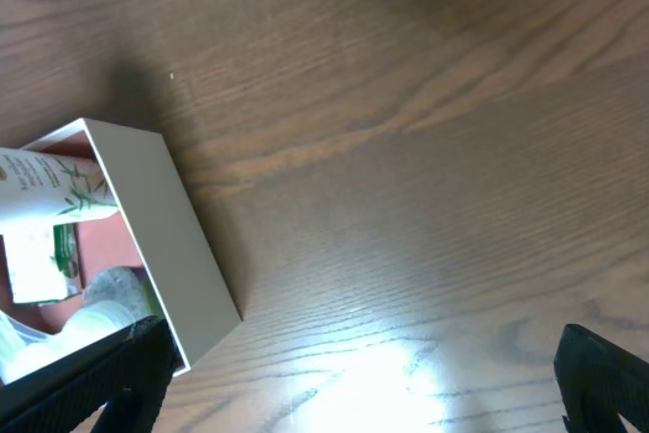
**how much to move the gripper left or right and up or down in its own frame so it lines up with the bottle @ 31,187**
Left 8.3 in, then down 0.9 in

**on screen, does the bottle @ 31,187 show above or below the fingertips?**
Above

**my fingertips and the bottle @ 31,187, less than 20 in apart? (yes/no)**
Yes

